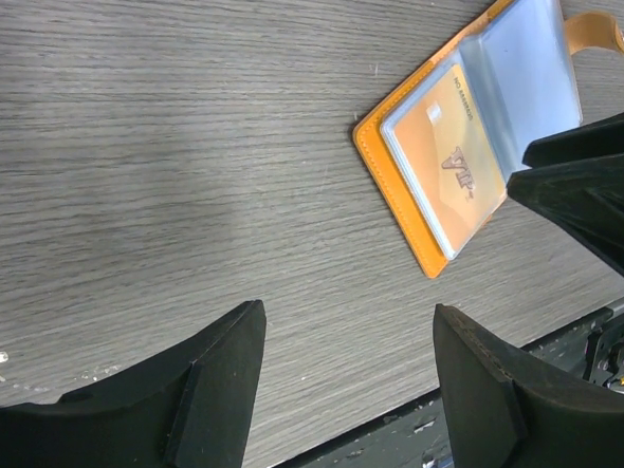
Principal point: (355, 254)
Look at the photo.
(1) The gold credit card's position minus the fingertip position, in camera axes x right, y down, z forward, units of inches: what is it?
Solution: (2.3, -2.3, 3.8)
